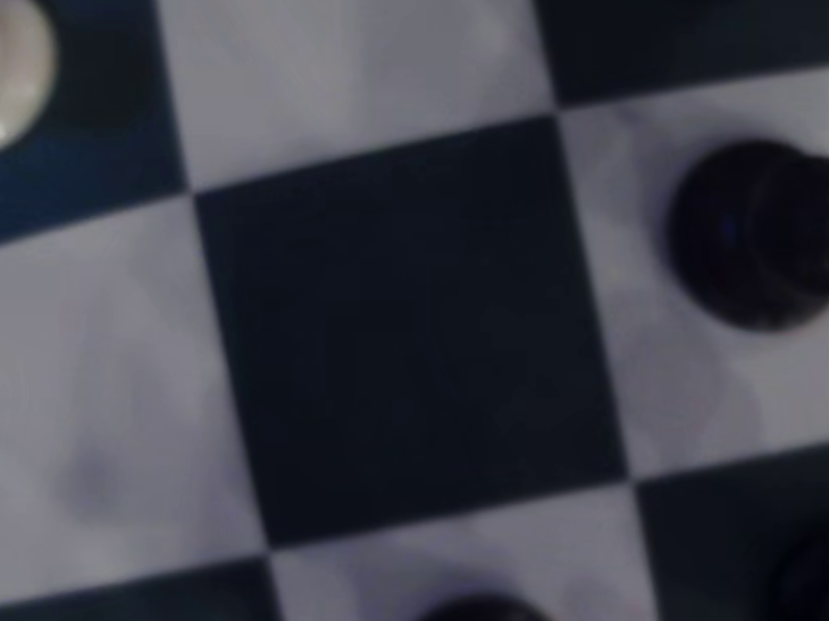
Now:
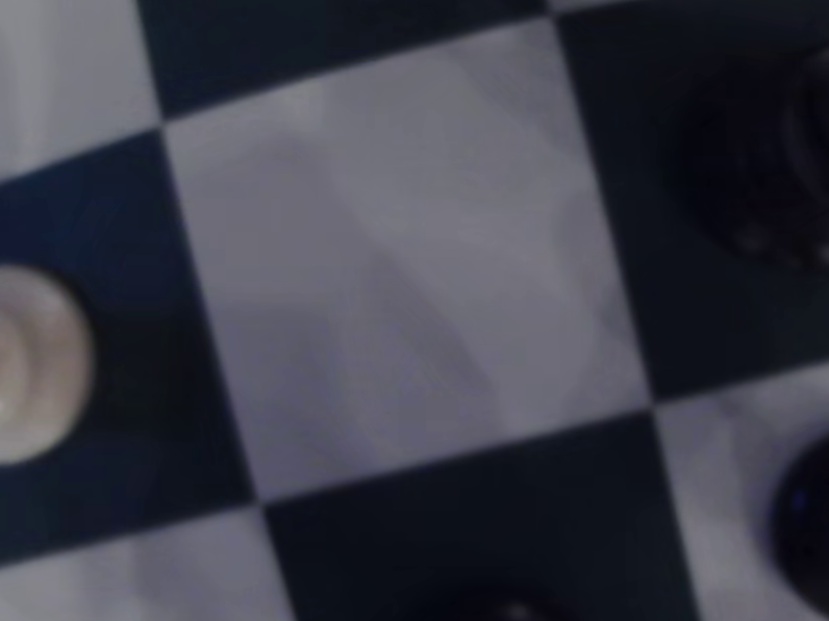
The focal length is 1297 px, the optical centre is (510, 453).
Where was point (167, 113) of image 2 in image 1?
out of view
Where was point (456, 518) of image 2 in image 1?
[369, 208]
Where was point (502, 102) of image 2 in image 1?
out of view
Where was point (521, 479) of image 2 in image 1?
[431, 173]
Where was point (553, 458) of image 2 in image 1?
[462, 155]
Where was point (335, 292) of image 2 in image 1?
[276, 6]
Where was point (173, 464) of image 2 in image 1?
[115, 157]
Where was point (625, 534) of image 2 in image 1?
[526, 229]
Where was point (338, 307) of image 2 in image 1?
[277, 18]
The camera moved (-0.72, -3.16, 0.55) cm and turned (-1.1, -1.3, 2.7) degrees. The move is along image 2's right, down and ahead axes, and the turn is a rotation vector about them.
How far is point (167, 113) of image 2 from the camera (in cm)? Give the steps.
Match in image 1: out of view, so can't triangulate
Depth by eye: about 11.2 cm
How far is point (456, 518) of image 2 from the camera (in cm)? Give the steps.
Match in image 1: (369, 208)
Lens distortion: small
Corrected for the turn = (369, 208) rotated by (1.1, 1.3, -2.7) degrees = (386, 189)
Shift in y = 189 - 518 = -329 px
Pixels from centre = 189 - 453 = -264 px
Depth = (focal length * move down - pixels from centre * move ahead) / shift = (1297 * (-3.16) - (-264) * 0.55) / (-329) = (-4098.52 - (-145.2)) / (-329) = -3953.32 / (-329) = 12.0 cm
